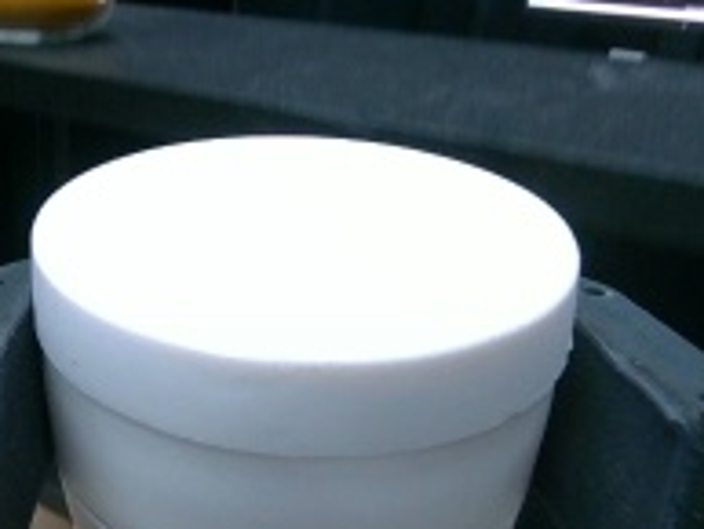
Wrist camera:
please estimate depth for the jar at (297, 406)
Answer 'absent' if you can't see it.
6 cm, roughly.

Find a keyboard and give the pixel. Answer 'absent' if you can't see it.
absent

